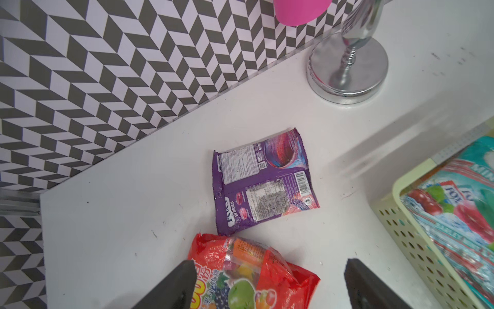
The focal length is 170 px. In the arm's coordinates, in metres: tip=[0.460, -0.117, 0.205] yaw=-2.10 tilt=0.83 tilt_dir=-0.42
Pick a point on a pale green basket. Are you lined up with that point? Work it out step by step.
Pale green basket: pixel (446, 285)
Spot straight below the gripper: (274, 243)
Gap right in the image ≈ 0.188 m
Gap up in the image ≈ -0.037 m
Image right, in the arm's axes = (cos(yaw), sin(yaw)) = (cos(-2.10), sin(-2.10)) = (-0.505, -0.863)
Image up, in the arm's axes = (-sin(yaw), cos(yaw)) = (0.863, -0.505)
Move = gap right × image right + gap up × image up = 0.188 × (-0.505, -0.863) + (-0.037) × (0.863, -0.505) = (-0.127, -0.144) m
Target = tip + move = (0.460, -0.117) + (-0.127, -0.144) = (0.333, -0.261) m
Distance to move = √((-0.127)² + (-0.144)²) = 0.192 m
Lined up (within 0.02 m)? 0.192 ≥ 0.02, so no
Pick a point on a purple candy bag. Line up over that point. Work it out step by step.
Purple candy bag: pixel (261, 175)
Spot straight below the gripper: (274, 243)
Gap right in the image ≈ -0.016 m
Gap up in the image ≈ 0.097 m
Image right, in the arm's axes = (cos(yaw), sin(yaw)) = (cos(-2.10), sin(-2.10)) = (-0.505, -0.863)
Image up, in the arm's axes = (-sin(yaw), cos(yaw)) = (0.863, -0.505)
Move = gap right × image right + gap up × image up = -0.016 × (-0.505, -0.863) + 0.097 × (0.863, -0.505) = (0.092, -0.035) m
Target = tip + move = (0.460, -0.117) + (0.092, -0.035) = (0.552, -0.152) m
Distance to move = √(0.092² + (-0.035)²) = 0.098 m
Lined up to begin with (within 0.02 m)? 0.098 ≥ 0.02, so no
